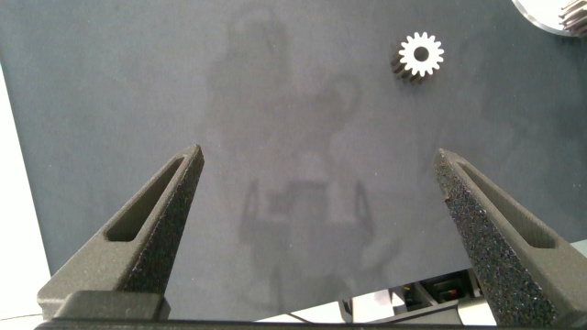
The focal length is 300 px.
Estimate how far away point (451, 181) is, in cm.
11.1
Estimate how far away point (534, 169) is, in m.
0.30
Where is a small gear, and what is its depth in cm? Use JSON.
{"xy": [416, 59], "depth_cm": 29.7}
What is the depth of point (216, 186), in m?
0.30
